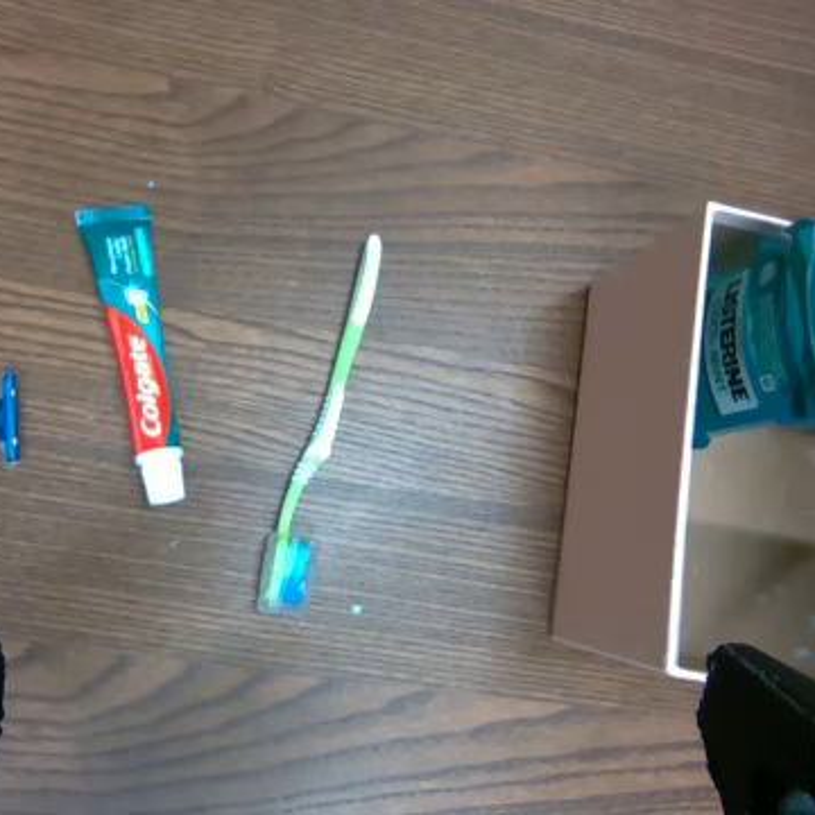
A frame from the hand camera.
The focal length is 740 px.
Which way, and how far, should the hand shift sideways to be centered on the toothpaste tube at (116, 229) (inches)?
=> Should be 4.3 inches to the left.
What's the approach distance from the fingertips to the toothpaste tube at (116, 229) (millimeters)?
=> Roughly 279 millimeters ahead of the tips.
